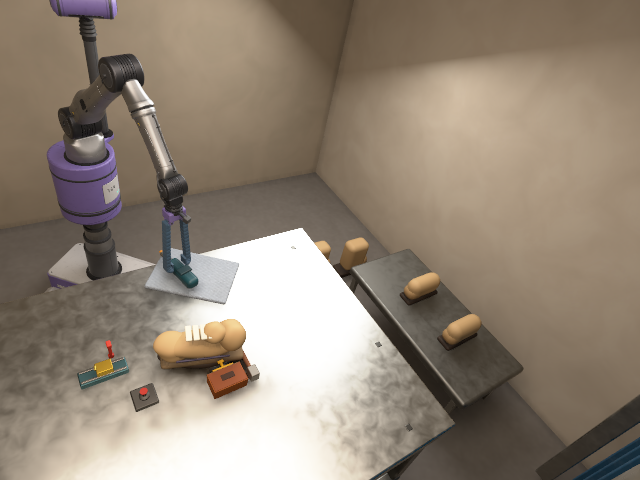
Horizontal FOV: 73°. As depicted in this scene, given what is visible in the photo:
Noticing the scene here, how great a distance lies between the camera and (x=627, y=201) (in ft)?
6.70

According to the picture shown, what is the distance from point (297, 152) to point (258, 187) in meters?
0.49

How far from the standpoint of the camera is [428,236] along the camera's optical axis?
3.20 meters

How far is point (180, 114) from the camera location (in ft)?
10.34

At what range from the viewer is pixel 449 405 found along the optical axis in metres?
2.33

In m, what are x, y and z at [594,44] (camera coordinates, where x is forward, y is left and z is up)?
(2.006, -1.275, 0.908)

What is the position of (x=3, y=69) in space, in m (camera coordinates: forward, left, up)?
(2.416, 1.770, 0.954)

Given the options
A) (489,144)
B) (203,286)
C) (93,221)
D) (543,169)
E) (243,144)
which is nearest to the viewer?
(203,286)

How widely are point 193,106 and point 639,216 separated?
2.81 m

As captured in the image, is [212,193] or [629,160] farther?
[212,193]

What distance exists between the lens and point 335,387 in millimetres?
1706

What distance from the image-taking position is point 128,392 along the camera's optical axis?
5.034 ft

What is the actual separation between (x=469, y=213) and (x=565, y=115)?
835mm

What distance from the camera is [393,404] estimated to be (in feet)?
5.58

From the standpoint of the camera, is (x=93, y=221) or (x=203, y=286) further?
(x=93, y=221)

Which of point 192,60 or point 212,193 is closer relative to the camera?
point 192,60

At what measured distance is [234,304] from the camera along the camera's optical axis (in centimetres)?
190.7

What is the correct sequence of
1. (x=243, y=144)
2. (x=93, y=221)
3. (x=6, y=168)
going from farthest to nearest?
(x=243, y=144), (x=6, y=168), (x=93, y=221)

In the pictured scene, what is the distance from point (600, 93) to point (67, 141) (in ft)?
8.14

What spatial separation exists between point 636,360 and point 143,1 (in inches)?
131.64

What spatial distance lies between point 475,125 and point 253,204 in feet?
6.33

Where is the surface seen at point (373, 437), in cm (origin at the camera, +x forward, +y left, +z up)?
(158.8, -19.7, -72.6)

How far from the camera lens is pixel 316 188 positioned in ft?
13.48
